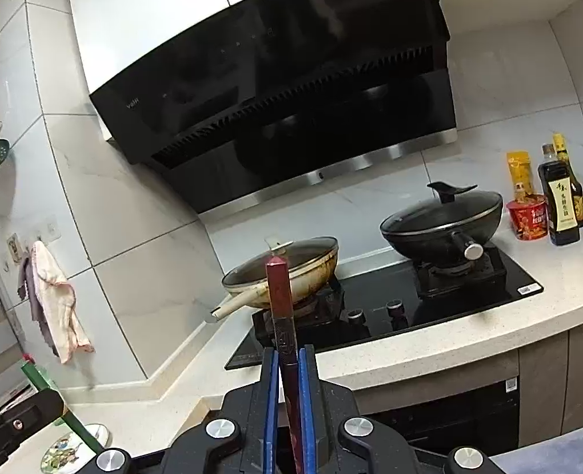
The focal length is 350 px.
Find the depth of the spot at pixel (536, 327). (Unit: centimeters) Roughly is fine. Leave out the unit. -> 52
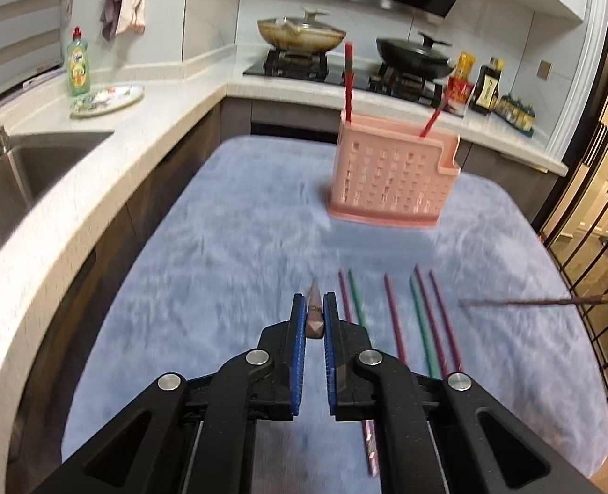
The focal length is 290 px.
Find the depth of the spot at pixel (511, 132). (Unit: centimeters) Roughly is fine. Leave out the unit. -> 90
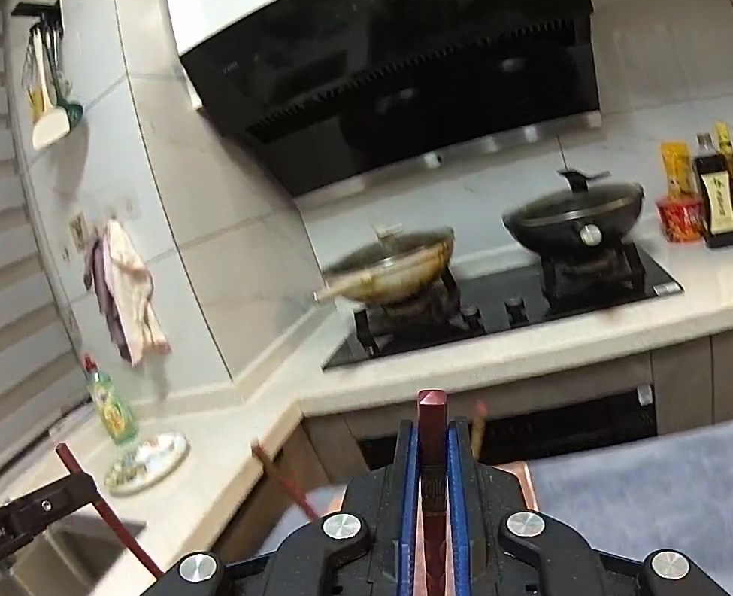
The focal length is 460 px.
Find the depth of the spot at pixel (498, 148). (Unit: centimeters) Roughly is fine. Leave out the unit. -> 115
